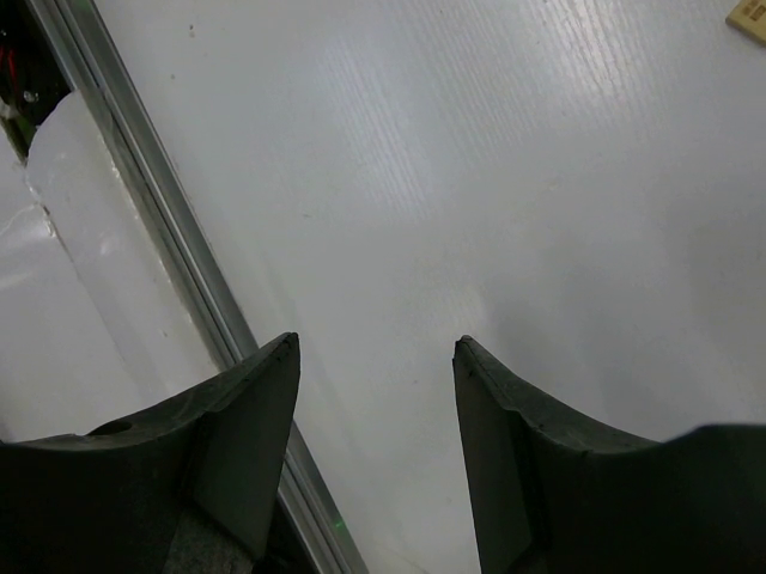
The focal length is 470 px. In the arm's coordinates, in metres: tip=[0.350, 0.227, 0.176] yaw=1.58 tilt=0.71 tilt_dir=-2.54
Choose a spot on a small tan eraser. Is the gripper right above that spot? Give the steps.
Small tan eraser: at (740, 20)
Spot straight below the gripper: (500, 246)
Gap right in the image ≈ 0.100 m
Gap up in the image ≈ 0.111 m
Image right, in the arm's axes = (cos(yaw), sin(yaw)) = (cos(1.58), sin(1.58)) = (-0.009, 1.000)
Image up, in the arm's axes = (-sin(yaw), cos(yaw)) = (-1.000, -0.009)
Move = gap right × image right + gap up × image up = 0.100 × (-0.009, 1.000) + 0.111 × (-1.000, -0.009) = (-0.112, 0.099) m
Goal = tip + move = (0.350, 0.227) + (-0.112, 0.099) = (0.238, 0.326) m
Distance to move = √((-0.112)² + 0.099²) = 0.149 m
Lined up (within 0.02 m)? 0.149 ≥ 0.02, so no
